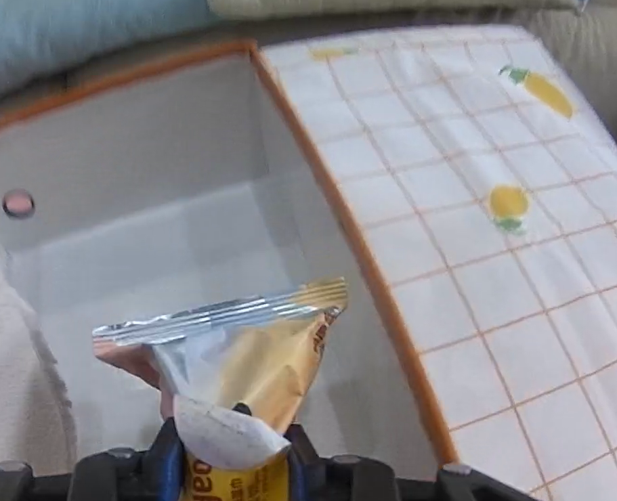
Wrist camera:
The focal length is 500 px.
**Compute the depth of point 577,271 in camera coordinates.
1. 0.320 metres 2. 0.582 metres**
1

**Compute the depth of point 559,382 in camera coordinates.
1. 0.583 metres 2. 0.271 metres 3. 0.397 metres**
2

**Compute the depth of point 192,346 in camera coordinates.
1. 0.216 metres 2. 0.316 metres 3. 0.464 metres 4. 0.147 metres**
4

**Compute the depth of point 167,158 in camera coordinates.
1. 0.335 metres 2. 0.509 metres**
1

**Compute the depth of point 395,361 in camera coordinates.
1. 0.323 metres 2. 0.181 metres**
2

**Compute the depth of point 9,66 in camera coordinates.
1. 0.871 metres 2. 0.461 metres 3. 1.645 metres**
2

